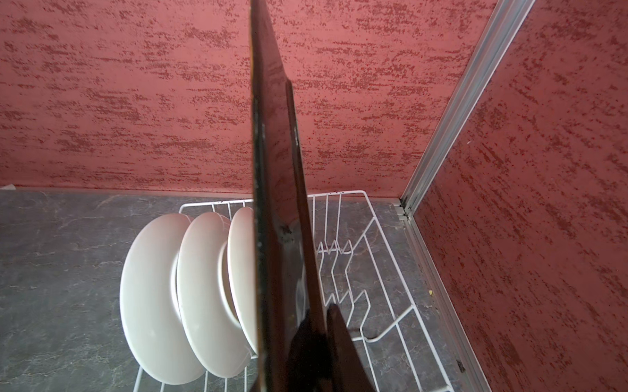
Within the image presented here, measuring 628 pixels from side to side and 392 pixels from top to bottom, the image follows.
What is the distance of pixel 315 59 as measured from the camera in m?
0.385

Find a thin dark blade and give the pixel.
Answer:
(273, 165)

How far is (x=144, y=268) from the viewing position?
24.7 cm

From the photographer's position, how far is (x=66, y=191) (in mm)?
515

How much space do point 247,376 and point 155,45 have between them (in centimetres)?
48.7

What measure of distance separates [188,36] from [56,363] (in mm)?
480

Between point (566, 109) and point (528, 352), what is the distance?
31.4 centimetres

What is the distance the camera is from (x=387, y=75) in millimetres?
417

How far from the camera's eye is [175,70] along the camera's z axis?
0.378 meters

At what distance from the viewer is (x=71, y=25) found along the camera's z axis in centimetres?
32.5

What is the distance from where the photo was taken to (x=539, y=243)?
13.17 inches

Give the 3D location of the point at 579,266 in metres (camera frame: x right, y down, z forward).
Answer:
(0.314, 0.077, 0.290)

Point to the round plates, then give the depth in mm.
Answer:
[159, 290], 247 mm

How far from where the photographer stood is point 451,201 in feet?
1.653

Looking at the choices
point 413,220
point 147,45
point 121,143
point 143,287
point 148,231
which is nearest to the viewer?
point 143,287

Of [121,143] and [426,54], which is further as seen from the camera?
[121,143]

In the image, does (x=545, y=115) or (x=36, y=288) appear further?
(x=36, y=288)

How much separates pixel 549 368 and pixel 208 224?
47.8cm

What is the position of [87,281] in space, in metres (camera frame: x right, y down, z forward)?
(-0.392, 0.138, 0.398)
